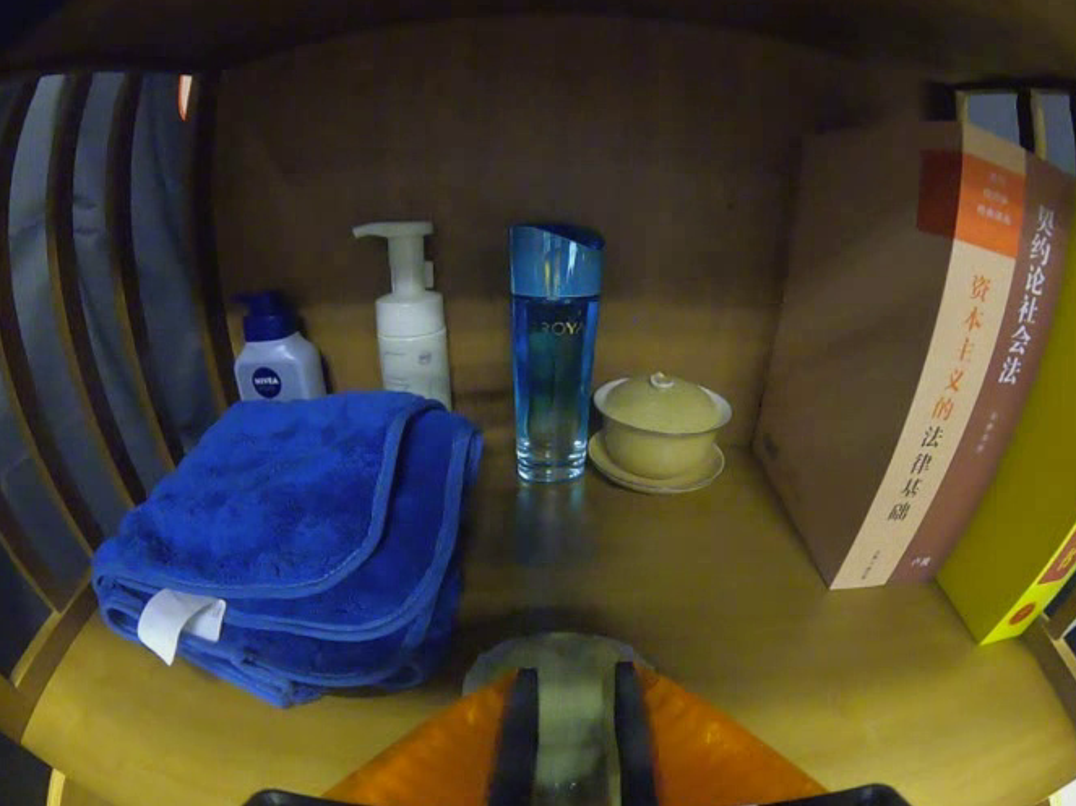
How wide is the blue bottle at (559, 248), for grasping purposes, in mm? No need to be exact. Tell me briefly.
About 47 millimeters, judging by the image.

Depth of the blue towel at (299, 524) from the viewer, in mm? No need to be exact. Answer in a sentence.
I'd say 200 millimeters.

whats closer to the camera the saucer at (703, 475) or the blue bottle at (559, 248)
Tell me briefly.
The blue bottle, by the look of it.

